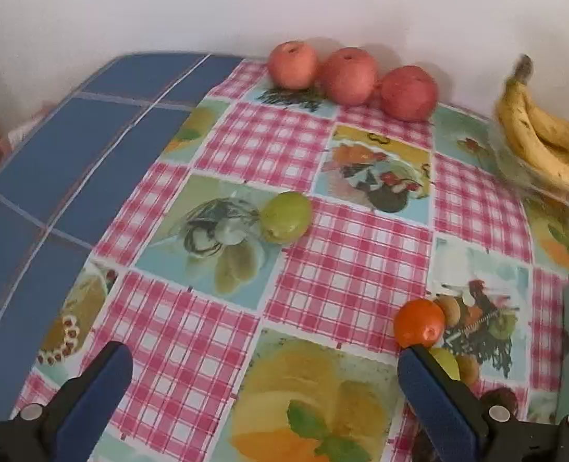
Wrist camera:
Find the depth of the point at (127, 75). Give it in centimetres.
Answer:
45.2
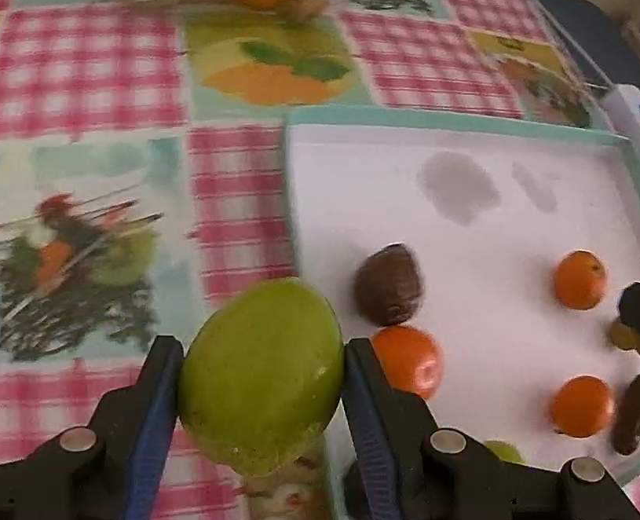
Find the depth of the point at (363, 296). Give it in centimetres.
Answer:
21.5
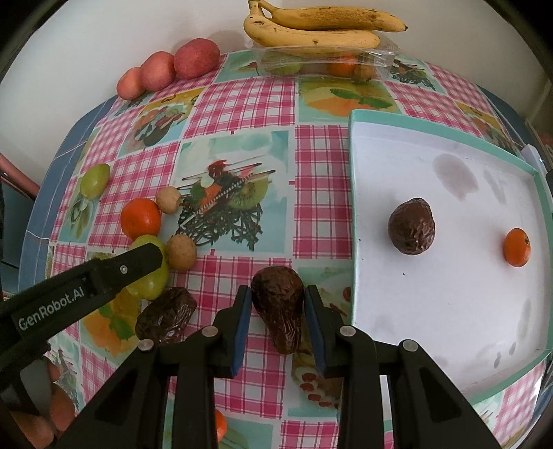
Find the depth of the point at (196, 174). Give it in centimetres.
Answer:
18.4
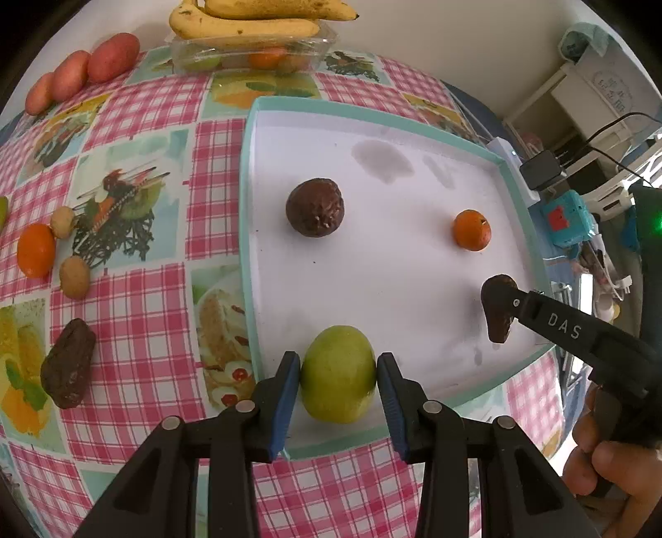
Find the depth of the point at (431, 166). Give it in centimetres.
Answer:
21.7
